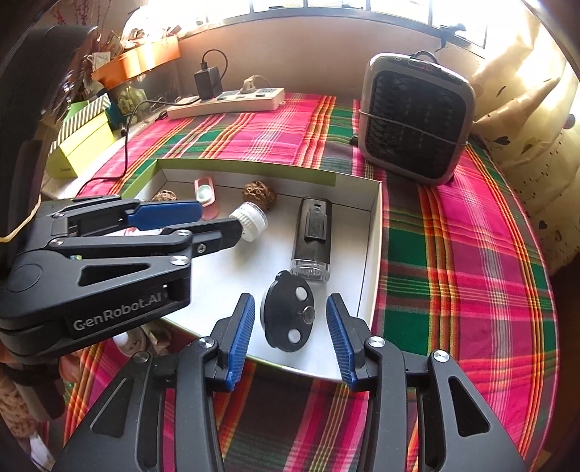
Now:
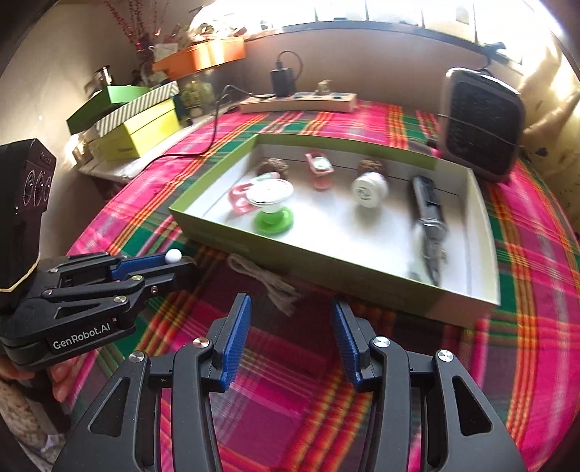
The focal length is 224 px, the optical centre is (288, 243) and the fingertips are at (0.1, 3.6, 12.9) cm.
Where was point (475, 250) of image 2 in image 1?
[366, 290]
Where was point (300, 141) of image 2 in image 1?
[195, 164]
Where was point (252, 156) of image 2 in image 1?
[155, 182]
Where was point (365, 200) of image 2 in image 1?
[243, 234]
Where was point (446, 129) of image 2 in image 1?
[366, 129]
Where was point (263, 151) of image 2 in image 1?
[166, 175]
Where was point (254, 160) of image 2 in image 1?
[159, 184]
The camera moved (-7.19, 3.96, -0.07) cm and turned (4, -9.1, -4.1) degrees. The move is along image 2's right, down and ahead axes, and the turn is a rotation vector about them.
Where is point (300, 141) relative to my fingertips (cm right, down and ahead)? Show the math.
Same point in image 1: (195, 164)
Lens distortion: too large to triangulate
Depth by eye ~ 22.6 cm
Right of the camera ~ 1.4 cm
Down from the camera ~ -11.2 cm
Offset = (right, down, depth) - fingertips = (1.4, -11.2, 22.6) - (0.1, 3.6, 12.9) = (1.3, -14.8, 9.7) cm
Between the fingers? no
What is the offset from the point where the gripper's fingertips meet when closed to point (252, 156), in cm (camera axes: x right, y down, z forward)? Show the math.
Same point in image 1: (155, 182)
Lens distortion: too large to triangulate
Depth by eye ~ 24.6 cm
Right of the camera ~ -4.2 cm
Down from the camera ~ -10.2 cm
Offset = (right, down, depth) - fingertips = (-4.2, -10.2, 24.6) - (0.1, 3.6, 12.9) = (-4.3, -13.8, 11.7) cm
Between the fingers? no
